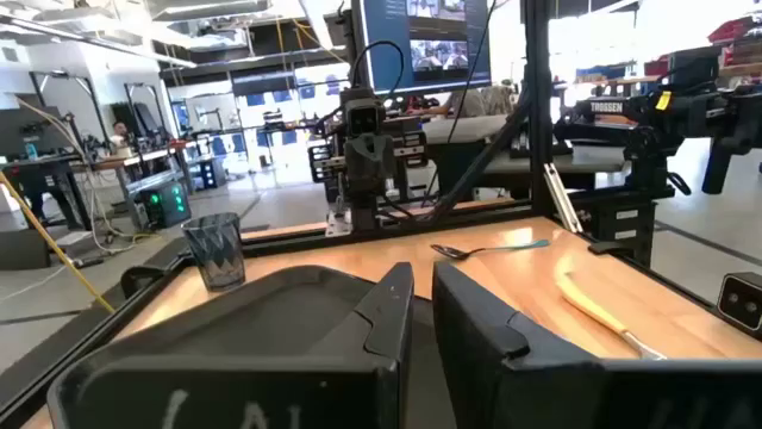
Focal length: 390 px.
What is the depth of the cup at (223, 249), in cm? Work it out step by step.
Physical size ≈ 7.4 cm
Edge pixels: (196, 258), (241, 244)
Size in pixels = √((241 − 196)² + (258 − 244)²) = 47 px
Distance = focal length × physical size ÷ size in pixels = 390 × 7.4 ÷ 47 = 61.4 cm
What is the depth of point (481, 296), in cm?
8.2
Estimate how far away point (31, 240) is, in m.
3.689
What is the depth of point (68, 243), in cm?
382.7
